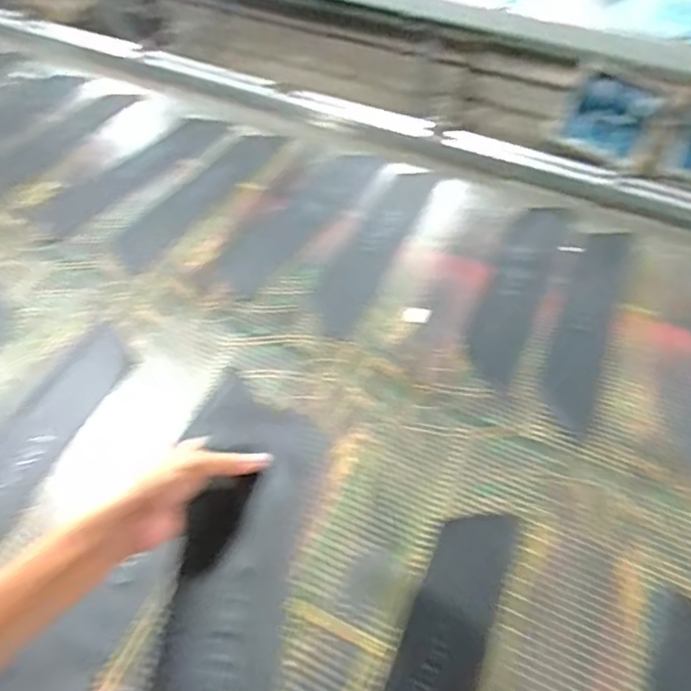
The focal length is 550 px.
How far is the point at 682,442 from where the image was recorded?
793mm

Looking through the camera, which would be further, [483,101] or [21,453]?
[483,101]

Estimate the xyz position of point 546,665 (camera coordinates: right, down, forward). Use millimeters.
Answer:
(227, 361, 619)

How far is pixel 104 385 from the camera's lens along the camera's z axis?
0.830 meters

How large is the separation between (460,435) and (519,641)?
270mm

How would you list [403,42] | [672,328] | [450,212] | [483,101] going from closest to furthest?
1. [672,328]
2. [450,212]
3. [403,42]
4. [483,101]

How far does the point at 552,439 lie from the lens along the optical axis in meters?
0.789

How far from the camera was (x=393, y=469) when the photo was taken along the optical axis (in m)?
0.760

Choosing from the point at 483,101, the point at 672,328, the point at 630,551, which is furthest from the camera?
the point at 483,101

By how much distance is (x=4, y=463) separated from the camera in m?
0.750

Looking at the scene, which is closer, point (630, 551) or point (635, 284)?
point (630, 551)

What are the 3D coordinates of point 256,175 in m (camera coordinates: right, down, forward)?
(-0.186, -0.358, 1.148)

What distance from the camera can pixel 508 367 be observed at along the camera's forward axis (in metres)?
0.883

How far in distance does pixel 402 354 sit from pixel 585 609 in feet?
1.393

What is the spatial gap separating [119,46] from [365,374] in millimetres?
1221

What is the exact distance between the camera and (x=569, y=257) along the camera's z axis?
1033mm

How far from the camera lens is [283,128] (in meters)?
1.313

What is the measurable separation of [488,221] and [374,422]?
0.523 meters

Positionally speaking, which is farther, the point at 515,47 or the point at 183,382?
the point at 515,47

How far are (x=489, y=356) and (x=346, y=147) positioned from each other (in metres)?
0.607

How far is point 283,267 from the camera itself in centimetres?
98.7

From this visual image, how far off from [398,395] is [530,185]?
61.1cm

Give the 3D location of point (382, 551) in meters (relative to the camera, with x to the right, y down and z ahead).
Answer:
(0.047, 0.263, 0.700)
